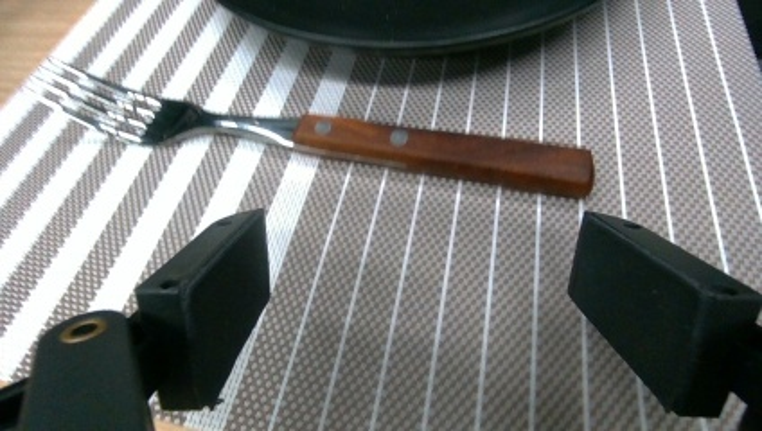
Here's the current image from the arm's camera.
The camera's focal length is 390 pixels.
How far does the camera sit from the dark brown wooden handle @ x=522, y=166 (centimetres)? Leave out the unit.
12.2

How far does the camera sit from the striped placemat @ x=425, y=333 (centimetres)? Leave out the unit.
10.8

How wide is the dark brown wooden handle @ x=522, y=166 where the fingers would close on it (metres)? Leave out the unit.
0.014

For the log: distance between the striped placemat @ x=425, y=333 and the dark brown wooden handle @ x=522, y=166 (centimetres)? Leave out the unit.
5.9

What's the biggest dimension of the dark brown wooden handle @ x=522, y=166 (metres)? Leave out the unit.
0.098

